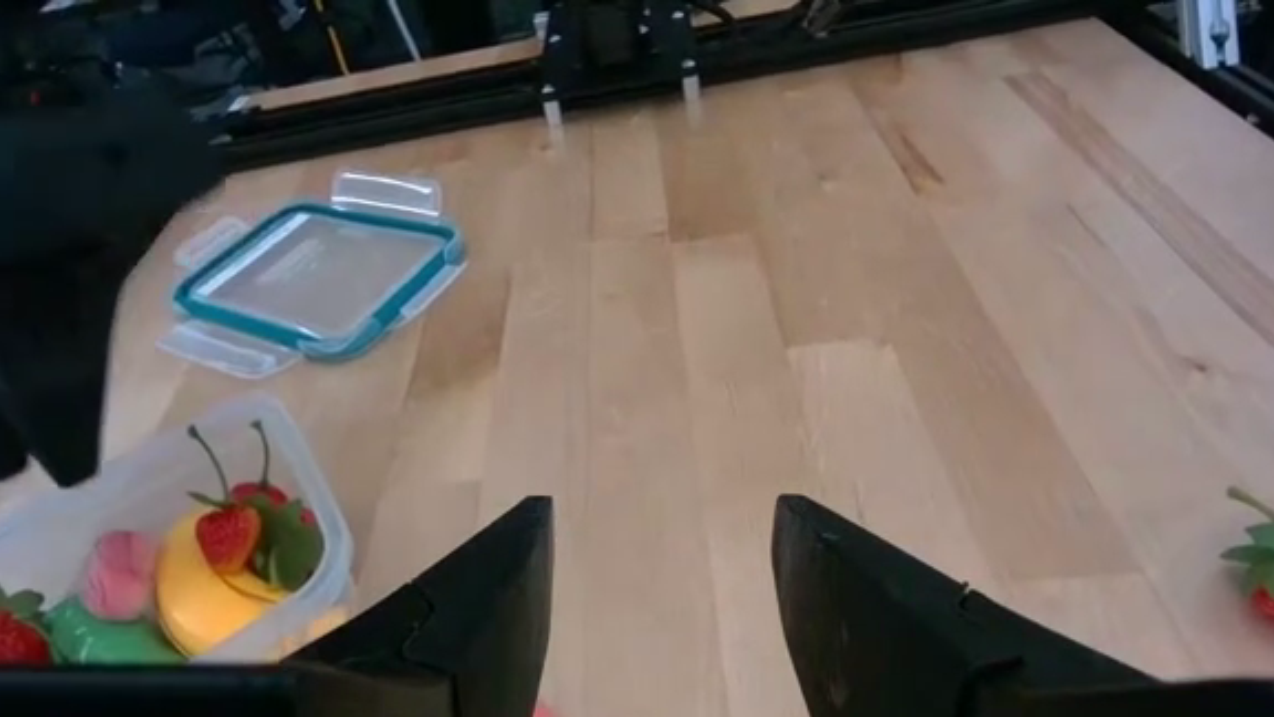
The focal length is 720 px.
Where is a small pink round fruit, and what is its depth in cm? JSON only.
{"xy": [118, 587], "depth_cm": 24.8}
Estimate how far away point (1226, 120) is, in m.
0.40
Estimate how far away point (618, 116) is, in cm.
54.1
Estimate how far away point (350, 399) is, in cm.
36.7
